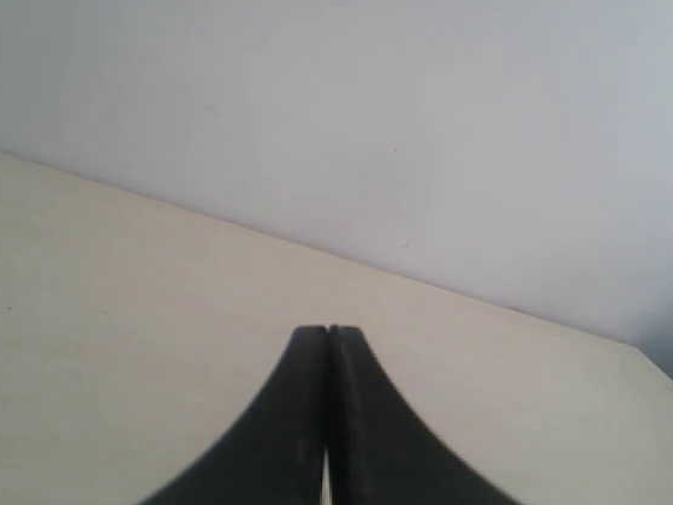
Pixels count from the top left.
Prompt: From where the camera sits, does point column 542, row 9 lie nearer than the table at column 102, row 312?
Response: No

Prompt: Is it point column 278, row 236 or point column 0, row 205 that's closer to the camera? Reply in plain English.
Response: I'd say point column 0, row 205.

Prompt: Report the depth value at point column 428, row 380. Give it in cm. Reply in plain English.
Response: Close to 63.8 centimeters.

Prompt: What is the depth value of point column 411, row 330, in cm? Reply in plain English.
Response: Its depth is about 72.3 centimeters.

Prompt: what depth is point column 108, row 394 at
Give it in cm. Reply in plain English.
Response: I'd say 41.2 centimeters.

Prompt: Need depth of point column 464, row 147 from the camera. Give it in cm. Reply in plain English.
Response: It's roughly 77.5 centimeters from the lens.

